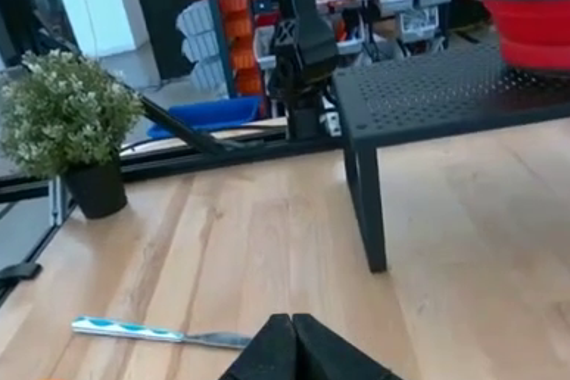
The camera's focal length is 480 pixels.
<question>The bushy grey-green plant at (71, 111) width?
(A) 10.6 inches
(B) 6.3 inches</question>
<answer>(B) 6.3 inches</answer>
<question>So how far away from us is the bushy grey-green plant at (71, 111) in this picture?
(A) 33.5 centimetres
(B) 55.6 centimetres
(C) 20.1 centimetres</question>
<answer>(B) 55.6 centimetres</answer>
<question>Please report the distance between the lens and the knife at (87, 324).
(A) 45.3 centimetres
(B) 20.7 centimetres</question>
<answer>(A) 45.3 centimetres</answer>
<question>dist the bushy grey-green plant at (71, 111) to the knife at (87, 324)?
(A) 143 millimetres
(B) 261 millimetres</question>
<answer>(B) 261 millimetres</answer>
